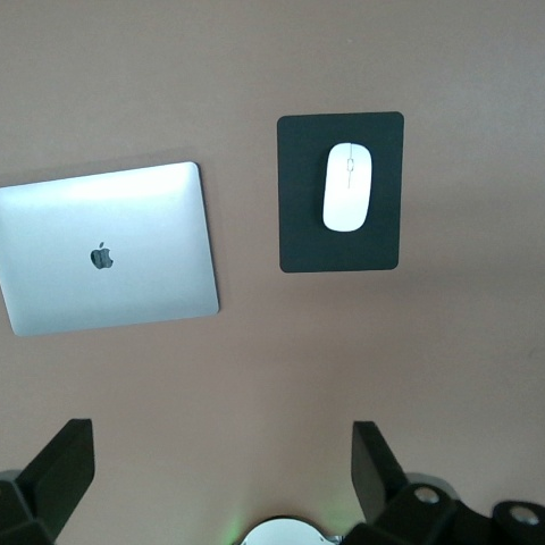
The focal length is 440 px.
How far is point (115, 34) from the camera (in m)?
0.551
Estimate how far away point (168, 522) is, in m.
0.723
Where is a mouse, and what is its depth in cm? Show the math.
Pixel: (349, 181)
Edges: (344, 232), (352, 144)
Span in the image = √((352 − 344)² + (232 − 144)²) = 88 px
Actual span ≈ 11.3 cm
Depth = focal length × actual span ÷ span in the image = 440 × 11.3 ÷ 88 = 56.5 cm
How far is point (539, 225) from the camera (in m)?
0.598
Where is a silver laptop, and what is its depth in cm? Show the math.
Pixel: (101, 250)
Edges: (87, 177), (108, 326)
Span in the image = √((108 − 87)² + (326 − 177)²) = 150 px
Actual span ≈ 21.1 cm
Depth = focal length × actual span ÷ span in the image = 440 × 21.1 ÷ 150 = 61.9 cm
